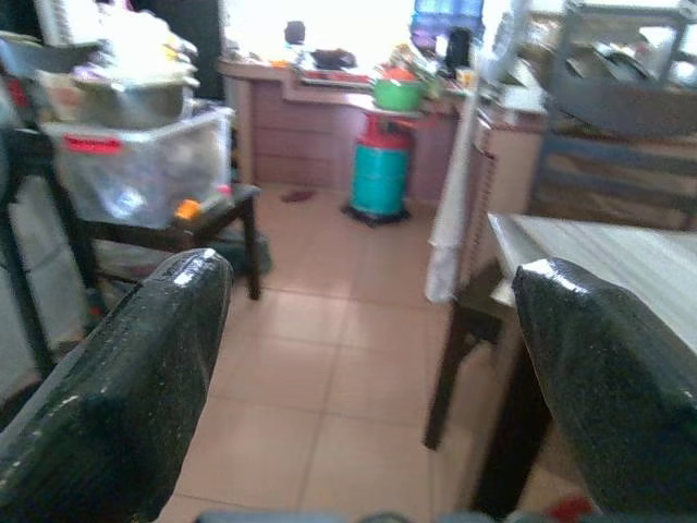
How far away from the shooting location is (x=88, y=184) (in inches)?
42.70

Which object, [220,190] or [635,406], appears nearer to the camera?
[635,406]

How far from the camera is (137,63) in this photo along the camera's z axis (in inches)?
39.58

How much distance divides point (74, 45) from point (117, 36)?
275 mm

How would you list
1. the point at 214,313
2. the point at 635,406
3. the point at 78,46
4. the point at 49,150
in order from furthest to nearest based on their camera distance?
the point at 78,46 > the point at 49,150 > the point at 214,313 > the point at 635,406

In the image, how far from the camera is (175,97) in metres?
1.061

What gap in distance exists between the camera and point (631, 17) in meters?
1.026

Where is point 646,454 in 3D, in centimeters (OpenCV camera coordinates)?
(4.3, 2.9, 6.3)

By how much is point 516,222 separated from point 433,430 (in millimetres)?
700

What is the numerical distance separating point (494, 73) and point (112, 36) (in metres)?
0.909

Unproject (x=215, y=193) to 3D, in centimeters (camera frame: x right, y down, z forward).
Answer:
(-39.8, -18.8, 133.0)

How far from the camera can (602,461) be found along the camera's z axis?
7.3 centimetres

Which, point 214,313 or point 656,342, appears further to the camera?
point 214,313

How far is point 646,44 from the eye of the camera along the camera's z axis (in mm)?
1105

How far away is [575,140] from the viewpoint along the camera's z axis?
1042mm

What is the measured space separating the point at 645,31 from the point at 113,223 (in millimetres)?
1396

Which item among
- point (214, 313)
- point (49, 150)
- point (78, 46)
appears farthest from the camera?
point (78, 46)

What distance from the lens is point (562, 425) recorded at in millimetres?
85

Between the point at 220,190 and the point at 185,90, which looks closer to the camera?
the point at 185,90

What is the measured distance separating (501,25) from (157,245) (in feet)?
3.311

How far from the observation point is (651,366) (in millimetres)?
61

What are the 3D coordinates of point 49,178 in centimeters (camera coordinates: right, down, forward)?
(-68.9, -18.0, 102.2)

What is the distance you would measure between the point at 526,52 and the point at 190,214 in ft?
3.053
